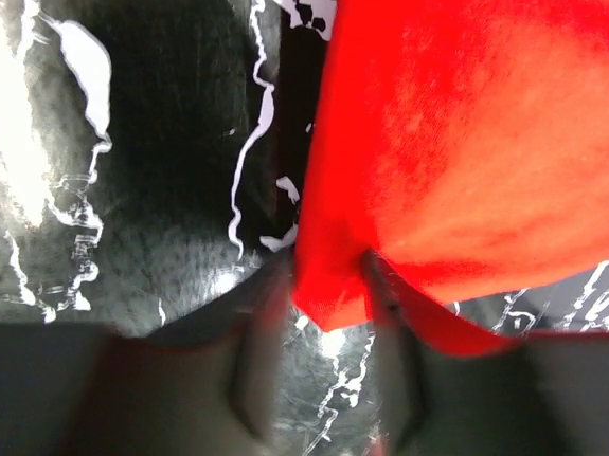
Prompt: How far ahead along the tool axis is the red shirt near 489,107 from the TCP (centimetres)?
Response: 3.5 cm.

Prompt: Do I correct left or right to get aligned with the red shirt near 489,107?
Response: Right.

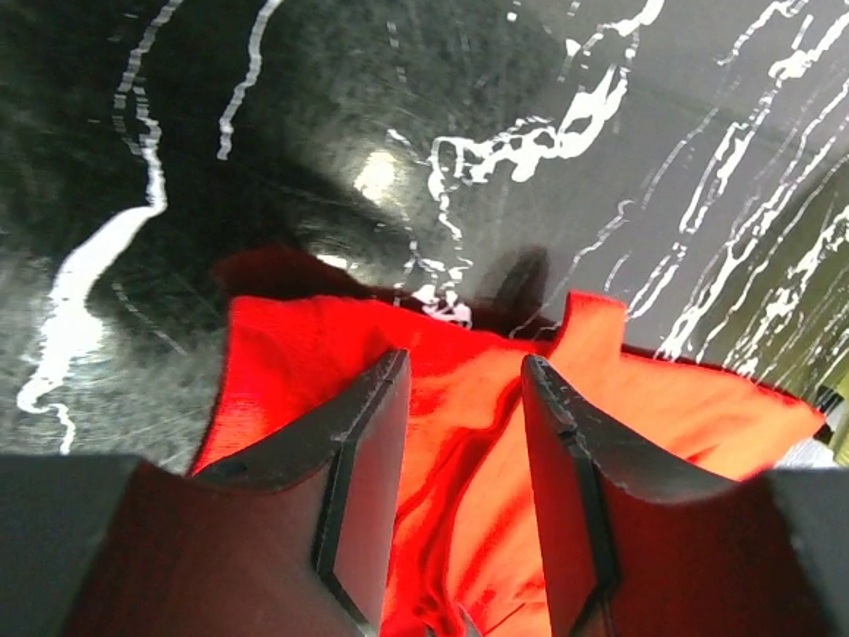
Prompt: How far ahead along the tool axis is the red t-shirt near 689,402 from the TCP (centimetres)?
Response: 7.7 cm.

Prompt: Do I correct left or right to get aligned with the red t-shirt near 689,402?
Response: Right.

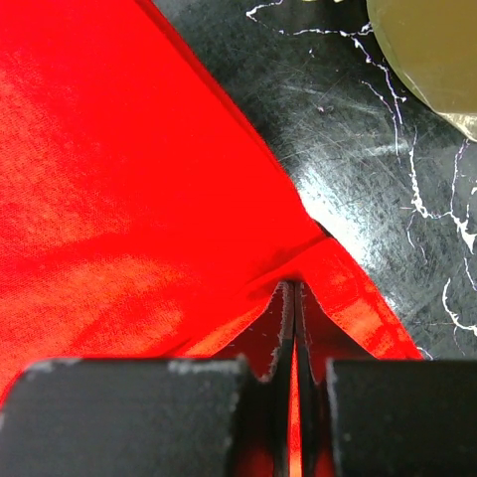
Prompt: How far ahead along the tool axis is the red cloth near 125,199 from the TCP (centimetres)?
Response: 1.7 cm.

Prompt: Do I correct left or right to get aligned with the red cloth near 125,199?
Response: Left.

